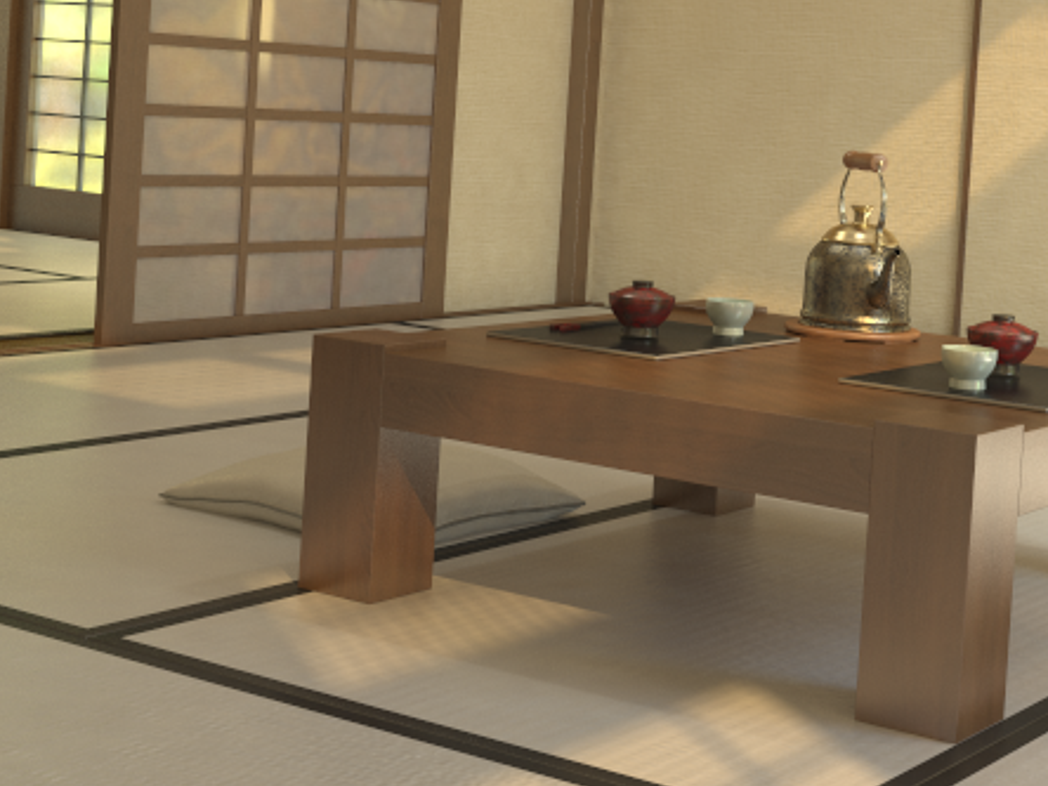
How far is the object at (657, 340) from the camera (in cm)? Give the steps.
Edge pixels: (493, 338), (791, 338)
Actual span ≈ 44.7 cm
Span in pixels = 791 - 493 = 298 px
Focal length ≈ 2090 px
Distance from the camera = focal length · actual span / span in pixels = 2090 · 44.7 / 298 = 313.5 cm
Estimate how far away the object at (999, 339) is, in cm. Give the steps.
Edge pixels: (975, 322), (1026, 361)
Actual span ≈ 8.9 cm
Span in pixels = √((1026 - 975)² + (361 - 322)²) = 64 px
Distance from the camera = focal length · actual span / span in pixels = 2090 · 8.9 / 64 = 290.6 cm
